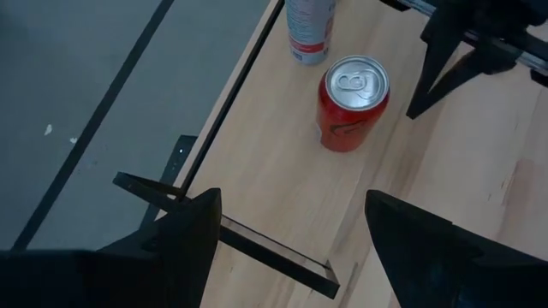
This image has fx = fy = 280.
What's the minimum gripper opening that fits around the red can? I need it in m. Roughly is fine. Format: JSON
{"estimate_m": 0.06}
Estimate how far from the lens the red can is. I need it in m. Roughly is fine. Format: JSON
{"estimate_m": 0.24}
